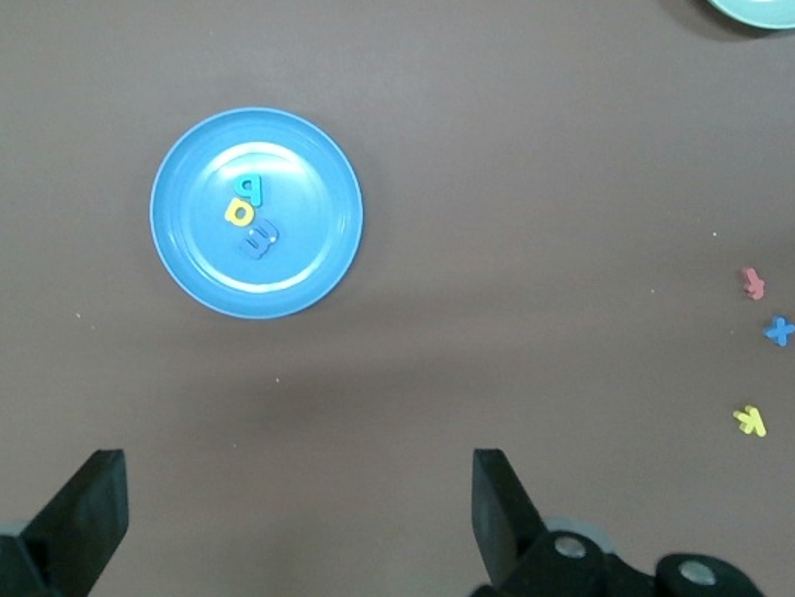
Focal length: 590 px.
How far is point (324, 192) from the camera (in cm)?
56.3
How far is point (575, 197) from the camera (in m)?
0.579
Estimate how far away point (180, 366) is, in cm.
58.4
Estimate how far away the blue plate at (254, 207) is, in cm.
55.6
